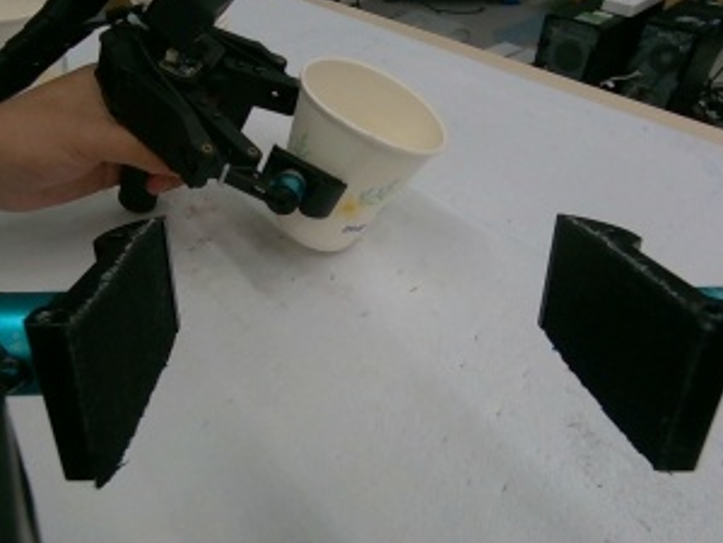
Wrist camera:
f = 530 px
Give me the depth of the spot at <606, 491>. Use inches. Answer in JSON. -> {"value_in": 8.2}
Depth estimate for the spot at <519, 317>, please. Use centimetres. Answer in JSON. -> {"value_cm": 27.2}
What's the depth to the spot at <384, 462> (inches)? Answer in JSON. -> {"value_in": 8.3}
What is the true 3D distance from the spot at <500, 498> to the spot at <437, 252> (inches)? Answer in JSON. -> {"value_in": 5.6}
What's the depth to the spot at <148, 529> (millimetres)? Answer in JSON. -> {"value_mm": 187}
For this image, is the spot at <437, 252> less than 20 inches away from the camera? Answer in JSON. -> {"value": true}
